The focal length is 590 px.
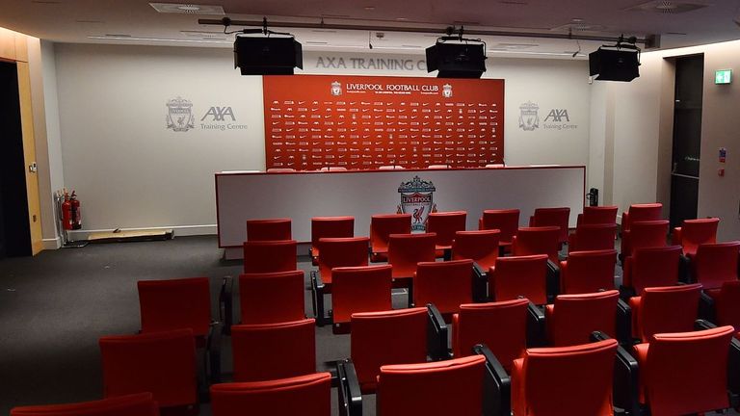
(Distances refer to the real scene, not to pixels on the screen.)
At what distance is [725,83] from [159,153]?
947cm

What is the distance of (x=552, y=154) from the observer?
492 inches

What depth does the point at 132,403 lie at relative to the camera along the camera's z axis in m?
2.42

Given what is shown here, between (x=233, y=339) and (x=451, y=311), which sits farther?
(x=451, y=311)

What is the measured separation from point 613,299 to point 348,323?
2050mm

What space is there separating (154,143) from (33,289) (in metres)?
3.88

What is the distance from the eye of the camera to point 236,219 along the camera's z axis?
8.62 m

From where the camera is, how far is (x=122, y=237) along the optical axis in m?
10.2

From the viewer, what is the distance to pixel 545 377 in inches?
117

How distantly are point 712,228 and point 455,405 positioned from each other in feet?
17.9

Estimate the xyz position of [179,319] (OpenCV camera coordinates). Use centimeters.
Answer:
(-143, 84, 443)

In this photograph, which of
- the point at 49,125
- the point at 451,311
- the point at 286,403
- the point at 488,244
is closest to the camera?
the point at 286,403

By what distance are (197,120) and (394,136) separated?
12.3 feet

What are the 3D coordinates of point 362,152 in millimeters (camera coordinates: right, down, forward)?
(-142, -1087, 11547)

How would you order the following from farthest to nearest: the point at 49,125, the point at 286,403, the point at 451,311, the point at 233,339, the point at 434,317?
the point at 49,125
the point at 451,311
the point at 434,317
the point at 233,339
the point at 286,403

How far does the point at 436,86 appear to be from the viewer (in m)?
11.7

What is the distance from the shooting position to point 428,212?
9.30 metres

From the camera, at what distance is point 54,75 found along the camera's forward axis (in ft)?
32.7

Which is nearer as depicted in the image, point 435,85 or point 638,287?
point 638,287

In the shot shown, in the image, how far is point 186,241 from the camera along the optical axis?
33.9 feet

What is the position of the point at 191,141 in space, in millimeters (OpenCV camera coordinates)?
(-3249, -1217, 10695)

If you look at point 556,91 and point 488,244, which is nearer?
point 488,244

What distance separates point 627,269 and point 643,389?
2.55m
